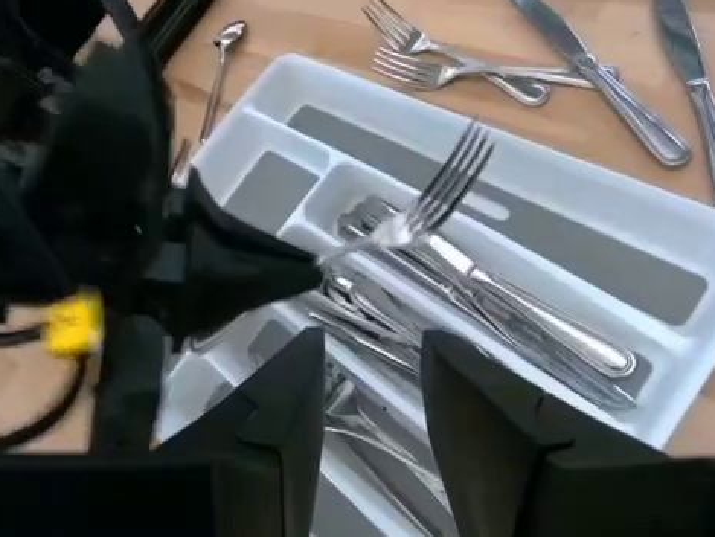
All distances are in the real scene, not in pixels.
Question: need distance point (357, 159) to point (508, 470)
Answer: about 37.1 centimeters

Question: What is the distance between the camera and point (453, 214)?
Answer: about 36.0 centimeters

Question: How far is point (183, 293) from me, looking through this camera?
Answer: about 19.9 centimeters

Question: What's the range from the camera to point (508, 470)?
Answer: about 7.0 centimeters

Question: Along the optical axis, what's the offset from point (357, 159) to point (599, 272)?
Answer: about -9.9 centimeters

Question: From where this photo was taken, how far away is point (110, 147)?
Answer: about 17.2 centimeters

